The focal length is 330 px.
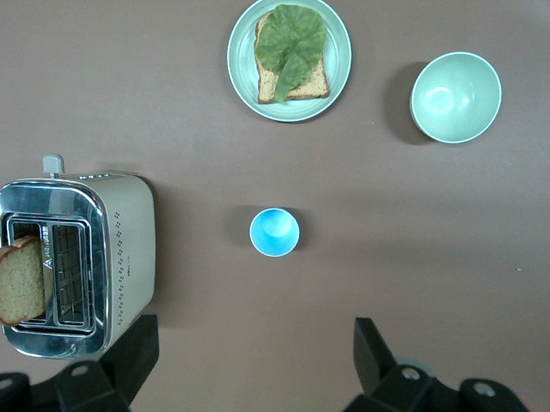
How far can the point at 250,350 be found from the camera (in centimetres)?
64.1

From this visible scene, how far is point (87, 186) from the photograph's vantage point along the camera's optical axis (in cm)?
42.5

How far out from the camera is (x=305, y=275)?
0.615 m

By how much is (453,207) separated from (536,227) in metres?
0.154

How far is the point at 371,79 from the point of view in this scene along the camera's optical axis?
0.556 m

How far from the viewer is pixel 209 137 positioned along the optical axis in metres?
0.579

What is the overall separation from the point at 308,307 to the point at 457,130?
0.400 meters

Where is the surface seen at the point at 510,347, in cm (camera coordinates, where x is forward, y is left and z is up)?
(62.4, -44.1, -26.0)

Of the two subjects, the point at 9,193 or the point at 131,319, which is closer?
the point at 9,193

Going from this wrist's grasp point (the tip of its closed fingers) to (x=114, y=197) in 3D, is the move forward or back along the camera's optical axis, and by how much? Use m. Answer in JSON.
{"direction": "forward", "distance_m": 0.296}

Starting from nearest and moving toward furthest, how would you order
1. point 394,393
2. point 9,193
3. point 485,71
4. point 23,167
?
point 394,393, point 9,193, point 485,71, point 23,167

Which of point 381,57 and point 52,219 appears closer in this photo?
point 52,219

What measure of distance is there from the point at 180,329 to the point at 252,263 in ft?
0.631

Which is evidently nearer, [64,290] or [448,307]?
[64,290]

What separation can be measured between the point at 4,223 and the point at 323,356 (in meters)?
0.554

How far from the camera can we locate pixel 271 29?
522 mm

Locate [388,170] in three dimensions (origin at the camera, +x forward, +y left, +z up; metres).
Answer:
(0.579, -0.194, 0.069)

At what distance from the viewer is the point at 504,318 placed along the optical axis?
61.5 cm

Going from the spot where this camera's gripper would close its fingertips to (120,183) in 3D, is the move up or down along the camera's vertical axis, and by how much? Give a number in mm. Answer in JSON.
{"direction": "up", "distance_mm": 103}

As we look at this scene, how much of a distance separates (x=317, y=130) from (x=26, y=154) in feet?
1.710

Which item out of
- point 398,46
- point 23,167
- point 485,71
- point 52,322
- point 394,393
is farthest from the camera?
point 23,167

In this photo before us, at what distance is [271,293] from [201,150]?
0.291m

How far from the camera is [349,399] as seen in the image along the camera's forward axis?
0.651 meters

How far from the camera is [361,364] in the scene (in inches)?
5.33

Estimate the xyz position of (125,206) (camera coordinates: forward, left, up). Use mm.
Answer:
(479, 221, 5)

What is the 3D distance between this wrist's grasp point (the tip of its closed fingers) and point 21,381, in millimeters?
94

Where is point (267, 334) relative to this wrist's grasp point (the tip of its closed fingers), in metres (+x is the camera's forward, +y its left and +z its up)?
(0.471, 0.009, -0.176)
